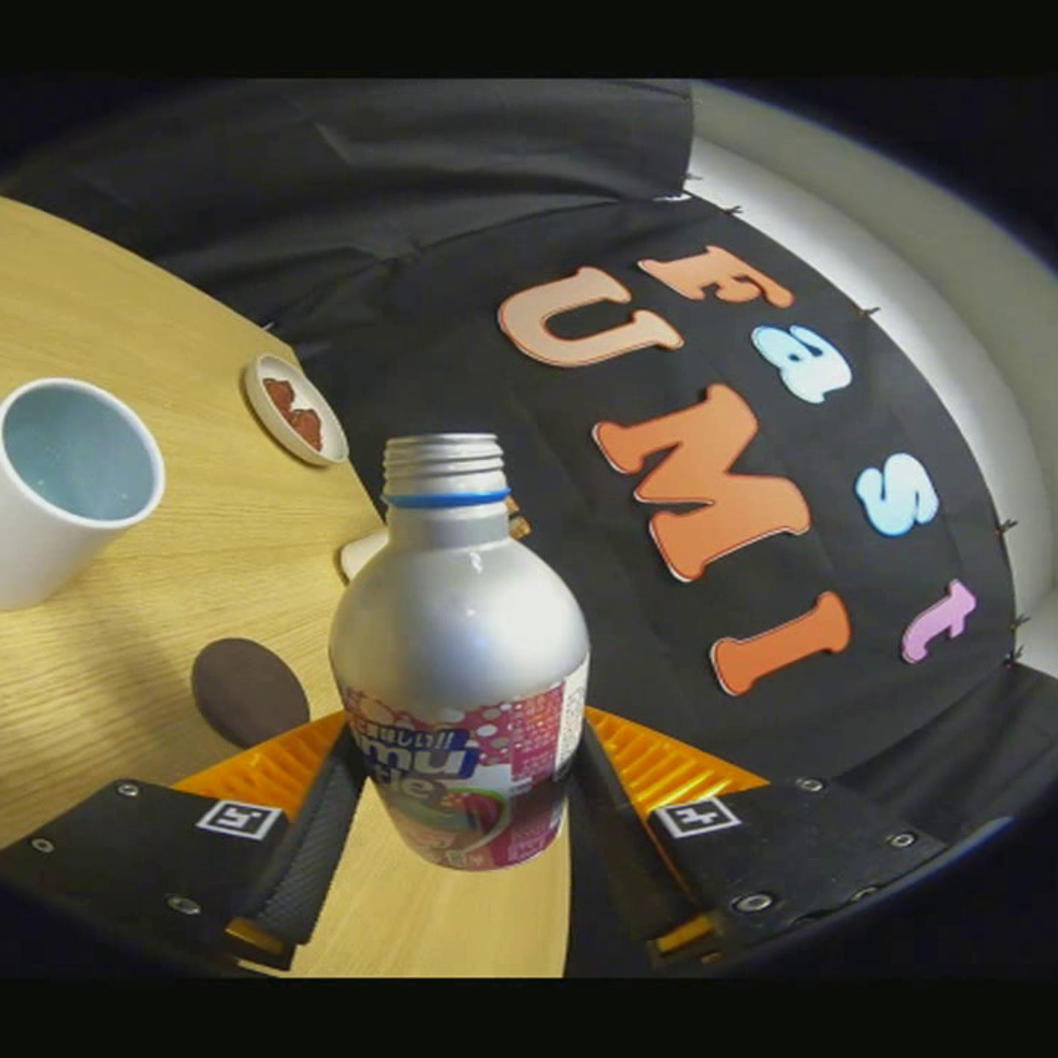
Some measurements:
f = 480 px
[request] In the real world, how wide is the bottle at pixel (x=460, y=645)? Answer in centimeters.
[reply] 6.2 centimeters wide.
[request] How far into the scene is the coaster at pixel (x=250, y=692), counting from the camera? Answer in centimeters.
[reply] Estimated at 27.0 centimeters.
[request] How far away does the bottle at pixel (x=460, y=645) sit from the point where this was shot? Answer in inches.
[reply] Roughly 3.8 inches from the viewpoint.
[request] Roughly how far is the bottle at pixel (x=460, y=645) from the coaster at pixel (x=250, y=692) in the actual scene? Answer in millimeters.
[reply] Roughly 231 millimeters in a straight line.
